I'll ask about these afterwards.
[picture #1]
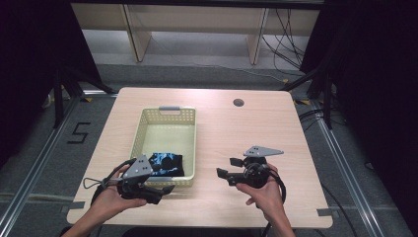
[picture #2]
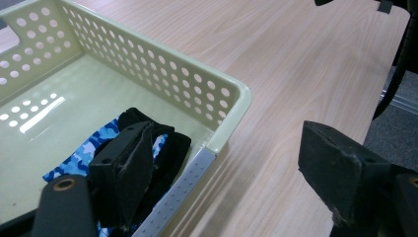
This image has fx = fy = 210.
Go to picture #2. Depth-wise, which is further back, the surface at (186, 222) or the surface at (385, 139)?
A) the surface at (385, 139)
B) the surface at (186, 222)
A

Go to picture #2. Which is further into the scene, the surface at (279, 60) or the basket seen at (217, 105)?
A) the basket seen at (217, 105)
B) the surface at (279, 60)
B

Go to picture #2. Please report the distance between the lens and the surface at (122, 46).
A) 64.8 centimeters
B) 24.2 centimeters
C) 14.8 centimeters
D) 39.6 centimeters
B

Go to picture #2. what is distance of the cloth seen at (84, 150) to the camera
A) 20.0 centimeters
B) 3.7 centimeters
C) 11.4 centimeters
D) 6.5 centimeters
A

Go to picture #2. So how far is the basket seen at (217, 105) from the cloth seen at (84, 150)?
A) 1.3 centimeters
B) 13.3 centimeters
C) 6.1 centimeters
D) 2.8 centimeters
B

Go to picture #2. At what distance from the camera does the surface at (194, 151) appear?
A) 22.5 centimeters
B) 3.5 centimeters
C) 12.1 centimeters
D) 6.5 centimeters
A

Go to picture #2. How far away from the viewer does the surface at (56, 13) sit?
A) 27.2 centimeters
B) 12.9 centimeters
A

